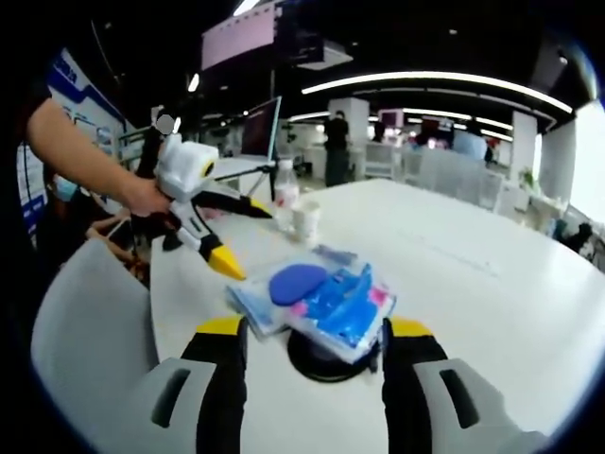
1. the cup, width
Report lengths in cm. Roughly is fine. Answer in JSON.
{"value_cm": 6}
2. How far is the cup seen at column 309, row 217 to the plastic bottle seen at column 286, row 184? Report lengths in cm. Roughly is fine. Answer in JSON.
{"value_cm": 11}
3. Let me know the depth of the cup. Report lengths in cm. Roughly is fine. Answer in JSON.
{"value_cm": 43}
4. The cup — how long is it? Report lengths in cm. Roughly is fine. Answer in JSON.
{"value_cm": 10}
